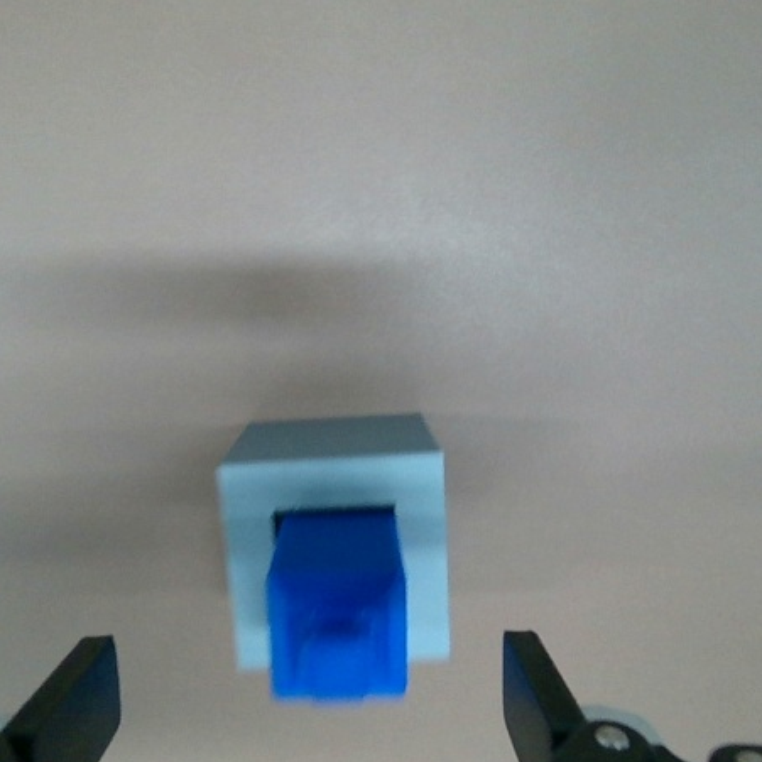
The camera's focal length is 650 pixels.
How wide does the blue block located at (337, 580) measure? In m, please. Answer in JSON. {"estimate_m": 0.045}
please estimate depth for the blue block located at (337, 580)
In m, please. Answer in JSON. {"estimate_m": 0.212}
